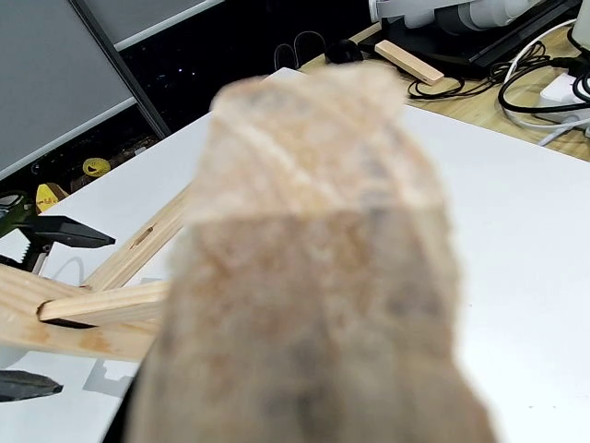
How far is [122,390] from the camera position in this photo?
0.253 metres

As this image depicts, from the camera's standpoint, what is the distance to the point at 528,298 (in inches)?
7.59

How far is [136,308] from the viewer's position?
16.1cm

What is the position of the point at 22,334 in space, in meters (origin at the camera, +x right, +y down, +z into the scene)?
(-0.146, 0.052, 0.148)

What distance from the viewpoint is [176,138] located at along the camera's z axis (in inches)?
19.35

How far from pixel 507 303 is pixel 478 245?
0.049m

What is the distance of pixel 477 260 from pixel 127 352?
25.3 centimetres

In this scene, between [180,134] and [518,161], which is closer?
[518,161]

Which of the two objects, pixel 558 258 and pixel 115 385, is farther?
pixel 115 385

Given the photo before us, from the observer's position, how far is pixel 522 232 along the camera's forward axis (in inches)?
8.58

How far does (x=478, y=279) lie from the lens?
210 mm

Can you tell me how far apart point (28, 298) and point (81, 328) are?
0.032 m

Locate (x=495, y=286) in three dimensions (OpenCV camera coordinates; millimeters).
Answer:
(146, 35, 203)

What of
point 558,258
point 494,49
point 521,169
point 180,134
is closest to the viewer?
point 558,258

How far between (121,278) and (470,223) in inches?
14.68

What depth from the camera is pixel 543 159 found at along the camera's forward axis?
24.6cm

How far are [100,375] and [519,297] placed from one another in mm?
364

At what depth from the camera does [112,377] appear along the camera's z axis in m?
0.264

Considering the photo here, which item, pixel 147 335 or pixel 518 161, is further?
pixel 518 161

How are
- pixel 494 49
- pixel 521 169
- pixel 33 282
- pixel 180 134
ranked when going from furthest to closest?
pixel 180 134 > pixel 494 49 > pixel 521 169 > pixel 33 282

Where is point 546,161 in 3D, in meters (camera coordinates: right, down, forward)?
(0.221, -0.068, 0.245)

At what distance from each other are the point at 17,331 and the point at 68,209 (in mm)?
411

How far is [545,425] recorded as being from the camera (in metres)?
0.156
